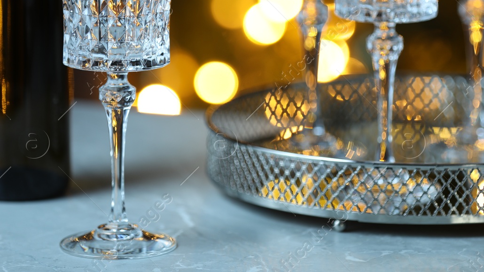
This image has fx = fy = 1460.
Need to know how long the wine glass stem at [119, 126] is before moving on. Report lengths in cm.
The span of the wine glass stem at [119, 126] along its longest direction is 8.8 centimeters.
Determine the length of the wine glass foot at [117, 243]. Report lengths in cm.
The length of the wine glass foot at [117, 243] is about 7.0 centimeters.
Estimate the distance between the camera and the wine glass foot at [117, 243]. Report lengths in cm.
As far as I can tell, the wine glass foot at [117, 243] is 88.0 centimeters from the camera.
